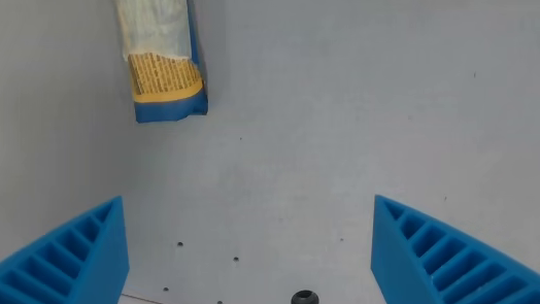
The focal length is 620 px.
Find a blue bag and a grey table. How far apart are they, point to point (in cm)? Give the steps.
Blue bag: at (159, 31), depth ≈ 28.8 cm
Grey table: at (327, 140), depth ≈ 34.7 cm
Difference in the image plane ≈ 9.6 cm
Depth difference = 34.7 - 28.8 = 5.9 cm
Straight-line distance = √(difference in the image plane² + depth difference²) = √(9.6² + 5.9²) = 11.3 cm
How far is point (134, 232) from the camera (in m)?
0.38
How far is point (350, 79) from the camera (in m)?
0.33
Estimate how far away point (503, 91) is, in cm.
33.2
